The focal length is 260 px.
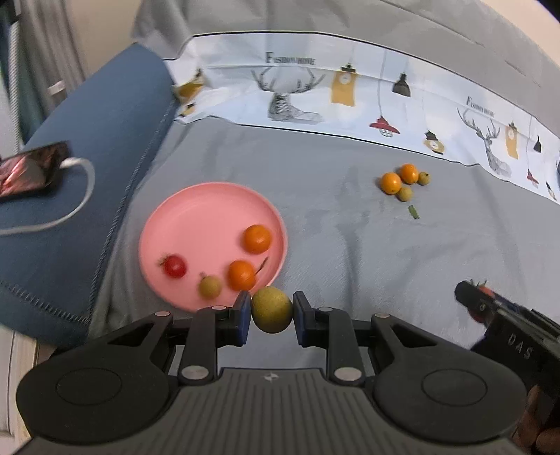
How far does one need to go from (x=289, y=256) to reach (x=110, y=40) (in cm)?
95.1

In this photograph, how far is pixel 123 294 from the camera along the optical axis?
0.939ft

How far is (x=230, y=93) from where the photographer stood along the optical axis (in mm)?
559

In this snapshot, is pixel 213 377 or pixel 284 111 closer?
pixel 213 377

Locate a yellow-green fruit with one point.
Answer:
(272, 309)

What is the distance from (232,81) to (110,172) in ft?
1.352

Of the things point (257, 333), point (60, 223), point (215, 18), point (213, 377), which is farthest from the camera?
point (215, 18)

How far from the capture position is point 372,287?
1.088ft

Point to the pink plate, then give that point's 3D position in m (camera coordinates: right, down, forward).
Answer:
[196,213], at (-0.114, -0.030, 0.371)

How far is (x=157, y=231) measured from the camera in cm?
34.2

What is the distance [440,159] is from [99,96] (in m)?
0.705

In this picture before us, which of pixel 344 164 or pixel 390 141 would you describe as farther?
pixel 390 141

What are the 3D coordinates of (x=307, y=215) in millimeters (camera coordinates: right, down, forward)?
(51, -28, 395)

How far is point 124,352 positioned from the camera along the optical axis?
0.063 metres

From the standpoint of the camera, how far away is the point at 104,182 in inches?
11.49

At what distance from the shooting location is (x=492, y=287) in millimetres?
334

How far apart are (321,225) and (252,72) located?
439 mm

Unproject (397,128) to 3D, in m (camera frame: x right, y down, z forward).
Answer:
(0.299, -0.257, 0.545)

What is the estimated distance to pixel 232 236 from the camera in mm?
358
